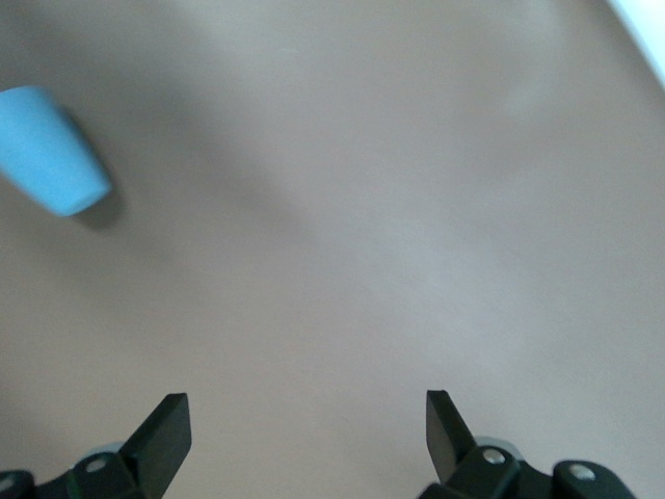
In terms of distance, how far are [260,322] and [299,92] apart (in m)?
0.258

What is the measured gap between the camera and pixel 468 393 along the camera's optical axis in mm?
491

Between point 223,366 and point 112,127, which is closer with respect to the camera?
point 112,127

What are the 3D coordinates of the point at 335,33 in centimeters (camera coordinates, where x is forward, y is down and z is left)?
(40.8, -22.2, 0.0)

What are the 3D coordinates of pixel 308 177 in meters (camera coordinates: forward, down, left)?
(0.436, -0.080, 0.029)

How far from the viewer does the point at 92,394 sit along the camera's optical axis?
472 millimetres

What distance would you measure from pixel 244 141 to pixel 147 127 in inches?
4.04

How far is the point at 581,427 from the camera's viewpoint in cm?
50.5

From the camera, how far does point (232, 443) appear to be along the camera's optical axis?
49.1 centimetres

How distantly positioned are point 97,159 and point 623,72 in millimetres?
569

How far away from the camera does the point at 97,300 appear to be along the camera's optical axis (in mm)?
452

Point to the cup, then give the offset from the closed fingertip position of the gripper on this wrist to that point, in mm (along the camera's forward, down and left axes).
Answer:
[47, 151], offset (191, -149, 246)

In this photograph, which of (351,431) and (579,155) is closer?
(579,155)

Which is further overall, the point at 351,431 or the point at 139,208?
the point at 351,431

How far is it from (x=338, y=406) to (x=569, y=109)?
0.429 m

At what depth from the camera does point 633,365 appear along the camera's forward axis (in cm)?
49.2

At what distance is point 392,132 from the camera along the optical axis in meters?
0.430

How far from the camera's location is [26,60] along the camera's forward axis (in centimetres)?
40.5
